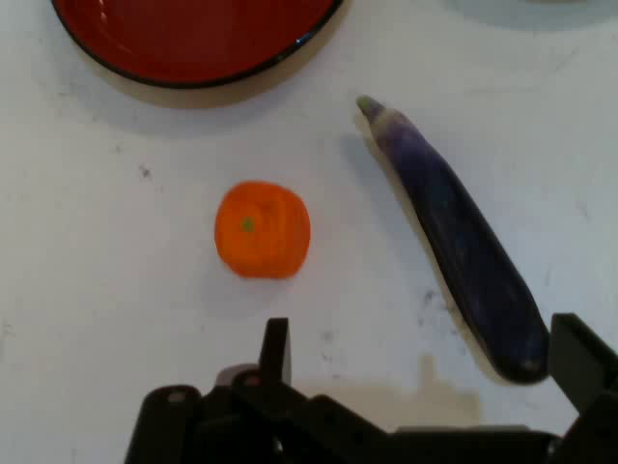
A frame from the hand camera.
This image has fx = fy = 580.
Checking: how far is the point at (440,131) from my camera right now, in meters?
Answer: 0.402
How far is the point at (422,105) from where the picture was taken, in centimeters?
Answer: 40.9
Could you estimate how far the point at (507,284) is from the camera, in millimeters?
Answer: 348
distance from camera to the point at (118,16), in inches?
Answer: 18.1
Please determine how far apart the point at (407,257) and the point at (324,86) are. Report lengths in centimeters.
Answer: 13.9
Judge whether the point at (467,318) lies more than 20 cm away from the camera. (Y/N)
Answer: Y
